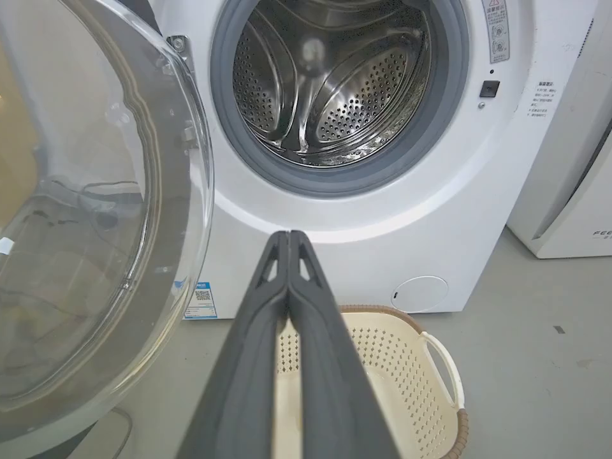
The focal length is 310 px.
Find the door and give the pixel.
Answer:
(49,223)

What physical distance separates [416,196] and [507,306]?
433 mm

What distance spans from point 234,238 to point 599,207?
0.85 meters

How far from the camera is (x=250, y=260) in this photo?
55.5cm

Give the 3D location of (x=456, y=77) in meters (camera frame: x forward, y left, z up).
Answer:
(0.409, -0.200, 0.203)

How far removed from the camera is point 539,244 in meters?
0.84

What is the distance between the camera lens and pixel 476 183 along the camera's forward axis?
19.19 inches

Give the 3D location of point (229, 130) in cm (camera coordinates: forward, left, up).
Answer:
(43.5, 11.1, 14.2)

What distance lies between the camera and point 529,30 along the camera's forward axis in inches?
14.52

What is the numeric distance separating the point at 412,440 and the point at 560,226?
0.66 metres

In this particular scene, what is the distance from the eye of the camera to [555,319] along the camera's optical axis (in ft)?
2.32

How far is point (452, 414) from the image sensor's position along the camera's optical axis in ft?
1.33

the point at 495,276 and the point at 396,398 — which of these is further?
the point at 495,276

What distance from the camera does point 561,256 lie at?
848 millimetres

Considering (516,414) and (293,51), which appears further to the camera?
(293,51)

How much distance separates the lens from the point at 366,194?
51.2 cm

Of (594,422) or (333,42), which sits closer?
(594,422)

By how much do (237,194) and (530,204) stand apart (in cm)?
81.9
